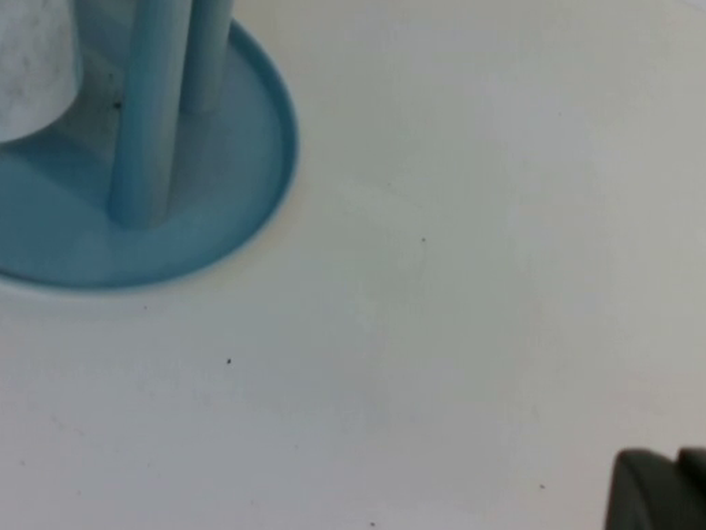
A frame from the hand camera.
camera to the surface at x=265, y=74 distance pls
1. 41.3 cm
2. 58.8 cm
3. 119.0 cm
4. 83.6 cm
1
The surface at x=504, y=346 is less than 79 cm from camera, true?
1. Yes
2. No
1
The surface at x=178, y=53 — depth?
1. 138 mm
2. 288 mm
2
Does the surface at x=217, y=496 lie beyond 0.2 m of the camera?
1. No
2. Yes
2
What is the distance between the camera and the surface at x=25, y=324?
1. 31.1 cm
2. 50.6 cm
1
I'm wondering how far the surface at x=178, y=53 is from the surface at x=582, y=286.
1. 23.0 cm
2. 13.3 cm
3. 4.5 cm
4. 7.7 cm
1
